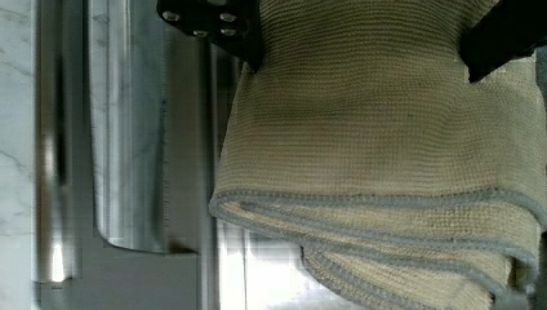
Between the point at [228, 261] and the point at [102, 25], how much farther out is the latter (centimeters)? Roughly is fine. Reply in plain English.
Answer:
16 cm farther.
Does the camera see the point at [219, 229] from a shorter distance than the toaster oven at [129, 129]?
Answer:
yes
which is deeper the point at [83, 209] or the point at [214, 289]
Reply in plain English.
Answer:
The point at [214, 289].
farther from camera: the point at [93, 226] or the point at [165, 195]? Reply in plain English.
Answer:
Farther: the point at [165, 195]
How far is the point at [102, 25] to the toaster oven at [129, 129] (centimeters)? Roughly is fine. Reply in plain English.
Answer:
It's about 9 cm.
